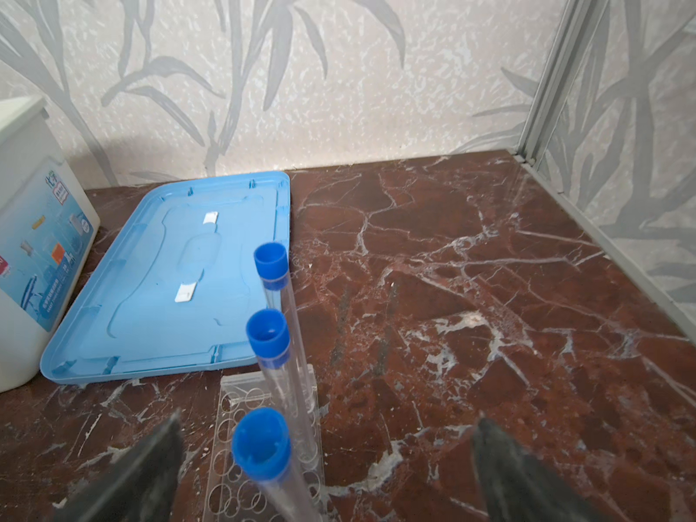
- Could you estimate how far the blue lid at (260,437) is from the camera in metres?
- 0.088 m.
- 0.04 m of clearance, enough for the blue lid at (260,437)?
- Yes.
